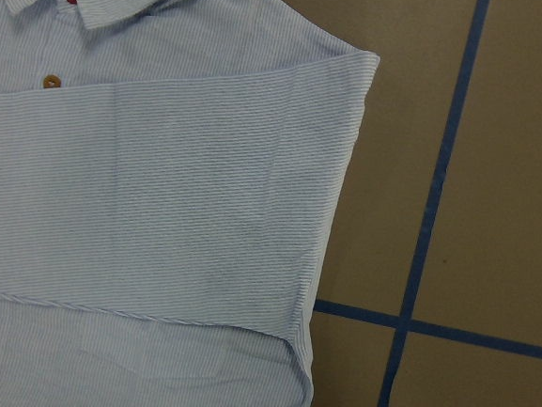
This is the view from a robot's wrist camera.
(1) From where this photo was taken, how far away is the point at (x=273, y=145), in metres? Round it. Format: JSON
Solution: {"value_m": 0.34}
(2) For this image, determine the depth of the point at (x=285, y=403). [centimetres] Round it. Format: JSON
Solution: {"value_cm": 33}
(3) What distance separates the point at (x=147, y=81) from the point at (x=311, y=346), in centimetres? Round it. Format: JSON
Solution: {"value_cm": 24}
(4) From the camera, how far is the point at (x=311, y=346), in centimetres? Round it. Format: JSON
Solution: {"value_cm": 34}
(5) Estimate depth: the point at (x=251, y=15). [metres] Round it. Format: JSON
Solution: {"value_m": 0.34}
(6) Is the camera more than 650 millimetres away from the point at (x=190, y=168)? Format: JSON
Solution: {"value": false}
